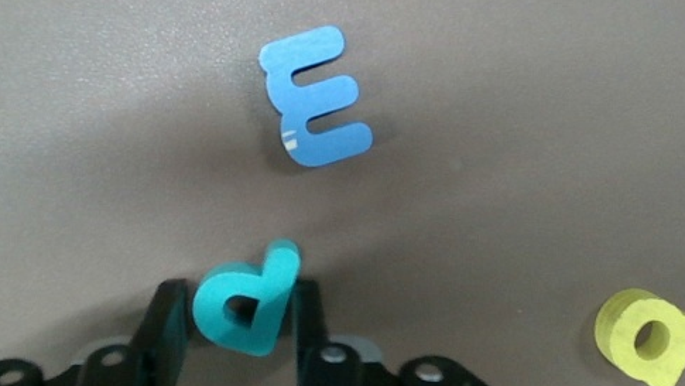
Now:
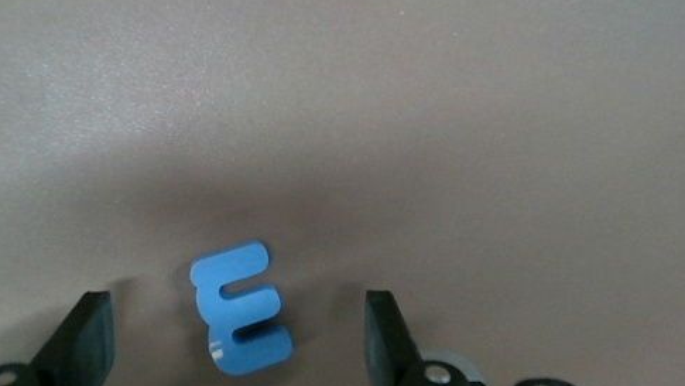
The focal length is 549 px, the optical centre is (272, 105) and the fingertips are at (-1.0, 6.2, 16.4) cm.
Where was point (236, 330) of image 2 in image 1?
[310, 119]
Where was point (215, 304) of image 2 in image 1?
[287, 91]
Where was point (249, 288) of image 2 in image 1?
[324, 75]
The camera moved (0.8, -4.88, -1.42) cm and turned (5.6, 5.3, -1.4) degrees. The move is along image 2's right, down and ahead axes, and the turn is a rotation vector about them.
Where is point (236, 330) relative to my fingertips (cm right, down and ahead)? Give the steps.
In image 1: (310, 119)
Lens distortion: small
With the camera's turn undone = (310, 119) rotated by (-5.6, -5.3, 1.4) degrees = (258, 173)
Shift in y = 173 - 330 = -157 px
Pixels from centre = 173 - 105 = 68 px
Depth = (focal length · move down - pixels from centre · move ahead) / shift = (549 · (-4.88) - 68 · (-1.42)) / (-157) = (-2679.12 - (-96.56)) / (-157) = -2582.56 / (-157) = 16.4 cm
Right of the camera = (x - centre x) · depth / focal length = (236 - 272) · 16.4 / 549 = -1.1 cm
Down from the camera = (y - centre y) · depth / focal length = (330 - 105) · 16.4 / 549 = 6.7 cm
From the fingertips = (right, down, depth) - fingertips = (-1.1, 6.7, 16.4) - (-1.0, 6.2, 16.4) = (-0.1, 0.5, 0.0) cm
Between the fingers? yes
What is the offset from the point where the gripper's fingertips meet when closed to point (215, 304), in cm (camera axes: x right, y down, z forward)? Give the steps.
In image 1: (287, 91)
Lens distortion: small
With the camera's turn undone = (287, 91) rotated by (-5.6, -5.3, 1.4) degrees = (236, 145)
Shift in y = 145 - 304 = -159 px
Pixels from centre = 145 - 105 = 40 px
Depth = (focal length · move down - pixels from centre · move ahead) / shift = (549 · (-4.88) - 40 · (-1.42)) / (-159) = (-2679.12 - (-56.8)) / (-159) = -2622.32 / (-159) = 16.5 cm
Right of the camera = (x - centre x) · depth / focal length = (215 - 272) · 16.5 / 549 = -1.7 cm
Down from the camera = (y - centre y) · depth / focal length = (304 - 105) · 16.5 / 549 = 6.0 cm
From the fingertips = (right, down, depth) - fingertips = (-1.7, 6.0, 16.5) - (-1.0, 6.2, 16.4) = (-0.7, -0.2, 0.1) cm
Between the fingers? yes
